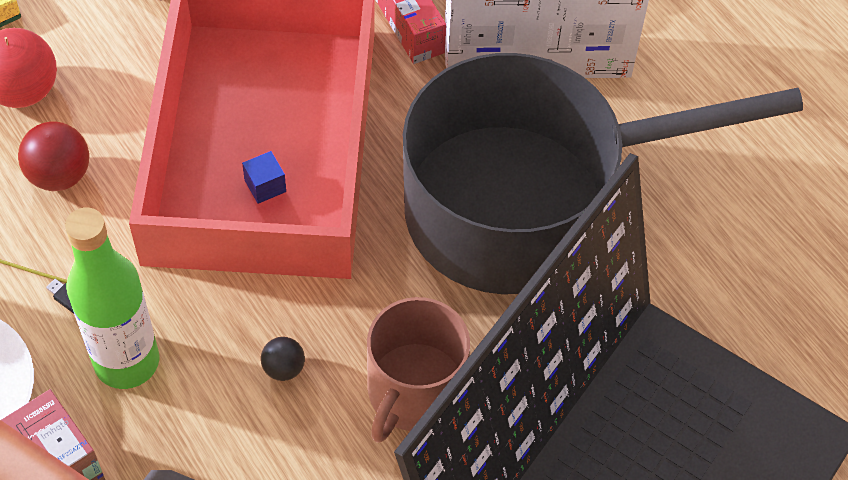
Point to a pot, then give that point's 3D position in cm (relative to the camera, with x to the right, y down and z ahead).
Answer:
(524, 160), at (9.9, -7.9, 151.2)

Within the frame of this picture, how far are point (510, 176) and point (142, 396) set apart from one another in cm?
41.5

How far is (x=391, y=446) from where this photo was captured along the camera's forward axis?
1351 mm

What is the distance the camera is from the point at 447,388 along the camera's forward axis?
3.775 feet

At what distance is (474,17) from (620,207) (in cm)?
30.3

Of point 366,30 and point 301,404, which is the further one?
point 366,30

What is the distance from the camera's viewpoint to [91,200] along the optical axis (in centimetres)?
147.9

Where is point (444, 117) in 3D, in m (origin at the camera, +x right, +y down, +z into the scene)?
(0.020, -0.119, 1.486)

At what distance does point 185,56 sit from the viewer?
156.6 cm

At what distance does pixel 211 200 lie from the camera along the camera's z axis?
1.479 m

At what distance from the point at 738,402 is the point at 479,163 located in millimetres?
347

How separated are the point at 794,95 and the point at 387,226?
0.399 m

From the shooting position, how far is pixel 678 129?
1.394m

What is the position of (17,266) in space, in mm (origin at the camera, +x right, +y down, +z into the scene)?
(-382, 25, 1435)

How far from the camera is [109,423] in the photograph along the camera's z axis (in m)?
1.356

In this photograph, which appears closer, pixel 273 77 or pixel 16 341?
pixel 16 341

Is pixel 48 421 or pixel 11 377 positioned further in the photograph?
pixel 11 377

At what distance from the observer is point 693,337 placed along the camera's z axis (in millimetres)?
1403

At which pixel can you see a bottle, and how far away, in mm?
(109, 305), 1253 mm
